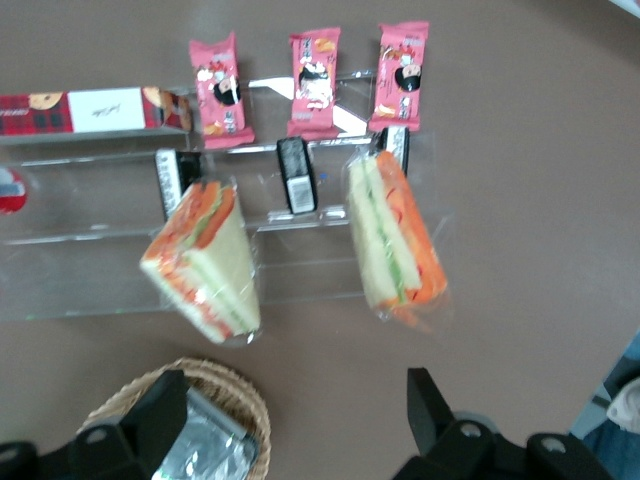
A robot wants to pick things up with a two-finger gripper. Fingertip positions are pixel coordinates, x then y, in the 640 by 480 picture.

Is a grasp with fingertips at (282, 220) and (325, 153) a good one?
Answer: No

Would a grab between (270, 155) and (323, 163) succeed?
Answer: Yes

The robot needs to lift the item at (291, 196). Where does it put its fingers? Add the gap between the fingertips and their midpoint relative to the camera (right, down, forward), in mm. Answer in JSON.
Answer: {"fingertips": [[275, 183], [324, 172]], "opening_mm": 52, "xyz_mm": [-25, -64, 395]}

